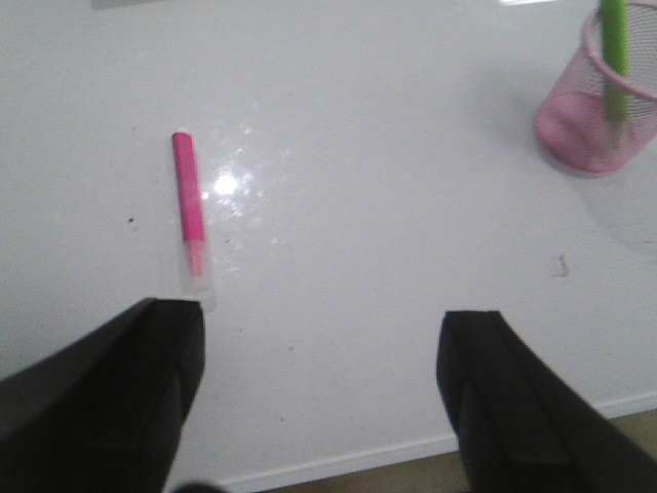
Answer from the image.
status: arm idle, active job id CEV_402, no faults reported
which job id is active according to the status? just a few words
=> job id CEV_402
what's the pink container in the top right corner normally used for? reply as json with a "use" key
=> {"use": "holding pens and pencils"}
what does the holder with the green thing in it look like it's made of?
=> pink metal mesh
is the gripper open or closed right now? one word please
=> open
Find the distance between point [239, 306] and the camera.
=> 0.344 m.
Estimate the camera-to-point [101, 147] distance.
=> 0.396 m.
